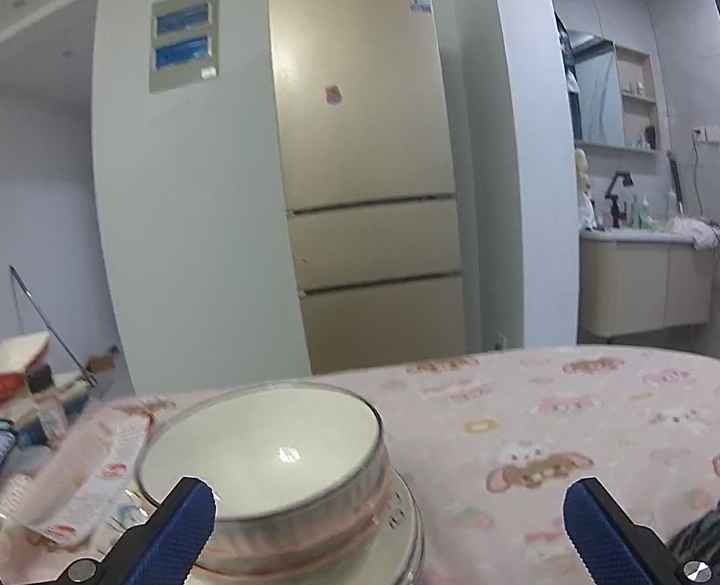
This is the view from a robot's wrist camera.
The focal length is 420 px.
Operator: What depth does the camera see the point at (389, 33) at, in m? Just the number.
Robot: 1.168
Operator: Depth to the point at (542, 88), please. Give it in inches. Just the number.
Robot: 51.2
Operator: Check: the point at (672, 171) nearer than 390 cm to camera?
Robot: yes
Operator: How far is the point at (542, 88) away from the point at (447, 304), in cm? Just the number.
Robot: 87.4
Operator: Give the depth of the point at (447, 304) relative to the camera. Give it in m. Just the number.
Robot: 1.348
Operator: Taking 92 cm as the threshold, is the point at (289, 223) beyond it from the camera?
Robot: yes
